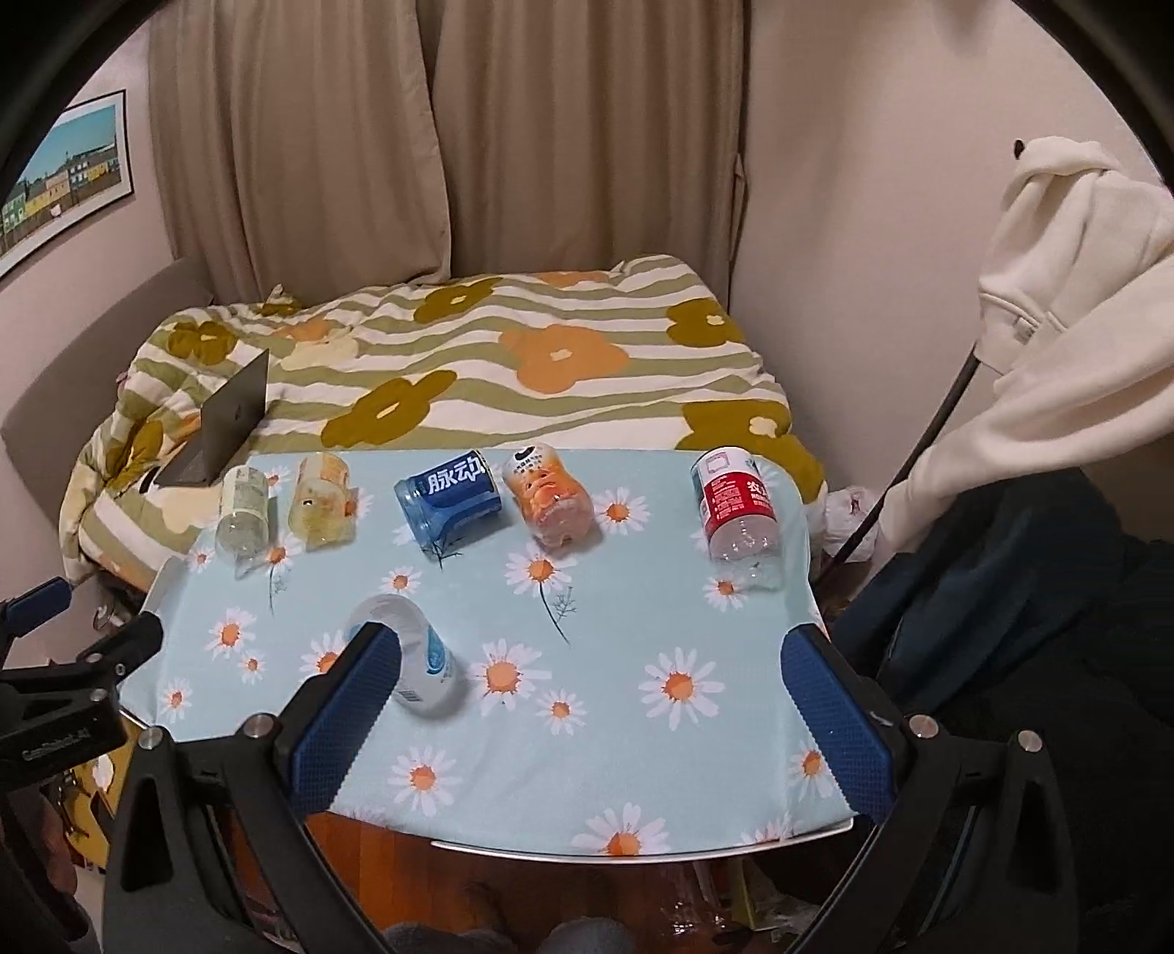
**If I tell you to grab whichever is farther left in the image, which do you take, the laptop or the blue bottle at [450, 494]?**
the laptop

**Should a rope on the laptop be pulled rightwards to centre it in the frame?**
yes

**Would the laptop lead if the laptop and the blue bottle at [450, 494] got reeled in toward the camera together?**
no

